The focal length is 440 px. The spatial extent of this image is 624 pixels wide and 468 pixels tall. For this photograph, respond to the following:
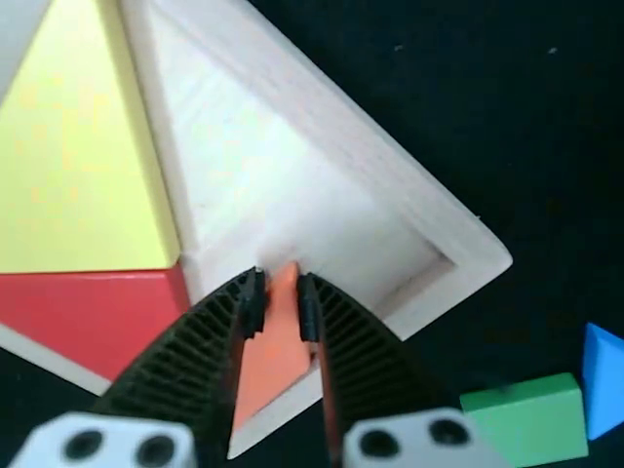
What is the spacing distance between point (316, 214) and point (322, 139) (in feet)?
0.07

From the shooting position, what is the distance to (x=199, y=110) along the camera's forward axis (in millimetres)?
103

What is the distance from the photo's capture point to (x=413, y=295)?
126mm

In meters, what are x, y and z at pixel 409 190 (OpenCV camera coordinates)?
(0.025, -0.009, 0.109)

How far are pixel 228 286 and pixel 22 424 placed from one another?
11.6cm

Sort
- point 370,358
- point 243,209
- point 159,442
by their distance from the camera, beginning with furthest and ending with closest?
point 243,209 → point 370,358 → point 159,442

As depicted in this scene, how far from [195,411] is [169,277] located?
0.167ft

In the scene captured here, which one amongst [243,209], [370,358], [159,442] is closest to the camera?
[159,442]

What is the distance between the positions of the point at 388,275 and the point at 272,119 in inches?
2.17

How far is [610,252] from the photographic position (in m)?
0.12

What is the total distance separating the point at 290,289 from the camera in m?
0.12

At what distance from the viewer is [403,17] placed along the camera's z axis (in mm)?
91

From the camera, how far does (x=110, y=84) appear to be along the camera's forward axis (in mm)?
95

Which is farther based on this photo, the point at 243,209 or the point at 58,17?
the point at 243,209

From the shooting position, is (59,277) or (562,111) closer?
(562,111)

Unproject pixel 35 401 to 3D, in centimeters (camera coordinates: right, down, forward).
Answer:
(-9.7, 6.2, 15.9)

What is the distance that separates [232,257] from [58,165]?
0.05 m

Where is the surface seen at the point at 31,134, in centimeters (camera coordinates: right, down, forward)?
(-6.3, -2.1, 10.2)

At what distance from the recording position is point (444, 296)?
0.12 meters

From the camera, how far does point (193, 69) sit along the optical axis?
9.8 centimetres

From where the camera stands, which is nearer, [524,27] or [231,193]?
[524,27]

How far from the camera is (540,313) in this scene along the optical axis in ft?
0.43

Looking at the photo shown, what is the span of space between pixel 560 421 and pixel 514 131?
0.10 m
